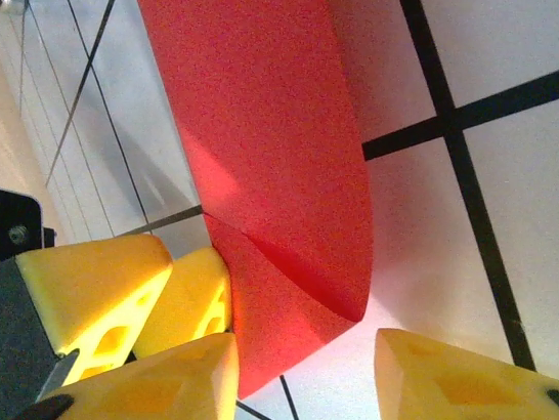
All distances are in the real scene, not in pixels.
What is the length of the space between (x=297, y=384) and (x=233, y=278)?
46 mm

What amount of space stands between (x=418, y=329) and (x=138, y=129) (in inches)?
6.47

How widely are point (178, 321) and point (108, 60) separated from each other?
13.8 centimetres

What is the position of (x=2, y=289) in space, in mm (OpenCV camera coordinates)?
(-78, 22, 117)

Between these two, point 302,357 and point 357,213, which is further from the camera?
point 302,357

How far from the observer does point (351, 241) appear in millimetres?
98

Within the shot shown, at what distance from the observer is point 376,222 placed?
0.093 metres

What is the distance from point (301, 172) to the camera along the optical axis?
0.342 feet

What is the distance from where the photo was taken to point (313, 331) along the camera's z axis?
0.400 feet

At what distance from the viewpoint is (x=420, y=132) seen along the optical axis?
77 millimetres

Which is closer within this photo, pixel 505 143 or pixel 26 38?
pixel 505 143

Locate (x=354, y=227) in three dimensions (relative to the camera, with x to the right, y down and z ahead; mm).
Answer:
(18, 4, 96)

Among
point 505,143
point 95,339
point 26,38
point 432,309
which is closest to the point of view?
point 505,143

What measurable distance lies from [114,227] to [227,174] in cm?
21.2

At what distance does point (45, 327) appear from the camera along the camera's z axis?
0.357ft

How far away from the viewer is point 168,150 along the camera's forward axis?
18.0cm

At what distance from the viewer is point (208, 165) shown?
142mm

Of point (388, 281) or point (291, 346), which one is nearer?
point (388, 281)

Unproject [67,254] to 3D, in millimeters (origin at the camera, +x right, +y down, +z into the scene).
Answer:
(-62, 13, 121)

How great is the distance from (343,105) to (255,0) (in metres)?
0.036

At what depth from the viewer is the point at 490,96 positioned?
0.064 m

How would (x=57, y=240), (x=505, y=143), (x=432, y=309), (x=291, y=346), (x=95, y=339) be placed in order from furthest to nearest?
(x=57, y=240) > (x=291, y=346) > (x=95, y=339) > (x=432, y=309) > (x=505, y=143)

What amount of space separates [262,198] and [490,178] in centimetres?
6.7
